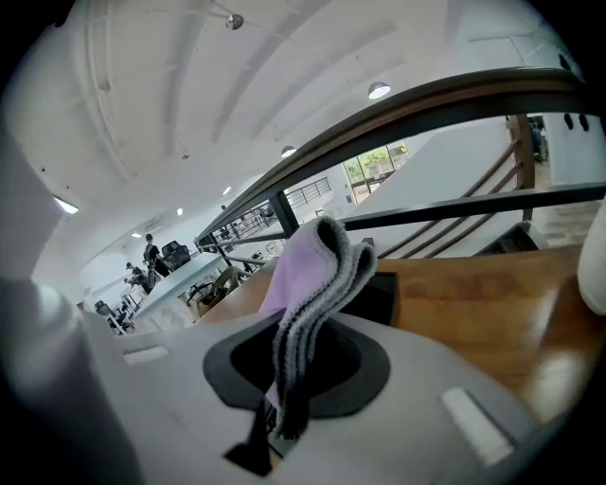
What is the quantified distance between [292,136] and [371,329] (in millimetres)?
6892

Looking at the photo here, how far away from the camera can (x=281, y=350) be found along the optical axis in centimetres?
7.5

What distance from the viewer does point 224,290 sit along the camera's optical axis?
3.379 ft

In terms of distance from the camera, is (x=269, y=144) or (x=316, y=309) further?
(x=269, y=144)

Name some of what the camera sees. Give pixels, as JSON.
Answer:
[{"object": "cloth", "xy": [308, 266]}, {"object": "telephone", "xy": [383, 296]}]

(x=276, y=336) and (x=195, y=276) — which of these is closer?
(x=276, y=336)

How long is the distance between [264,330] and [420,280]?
0.944ft

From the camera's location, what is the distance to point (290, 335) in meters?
0.074

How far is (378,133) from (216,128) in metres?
5.535

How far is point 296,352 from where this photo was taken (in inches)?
2.89

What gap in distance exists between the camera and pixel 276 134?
5.024 m

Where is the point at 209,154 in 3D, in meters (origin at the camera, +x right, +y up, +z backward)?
(-3.414, 3.188, -4.350)

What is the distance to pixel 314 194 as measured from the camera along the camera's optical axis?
6566 mm

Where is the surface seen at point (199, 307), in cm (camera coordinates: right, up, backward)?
(-74.2, -48.7, -86.0)

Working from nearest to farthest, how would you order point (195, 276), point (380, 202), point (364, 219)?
point (364, 219), point (195, 276), point (380, 202)

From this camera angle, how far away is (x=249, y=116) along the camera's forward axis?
3659 millimetres

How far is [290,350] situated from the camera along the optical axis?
0.238 feet

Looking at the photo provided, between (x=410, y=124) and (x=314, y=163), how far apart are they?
256mm
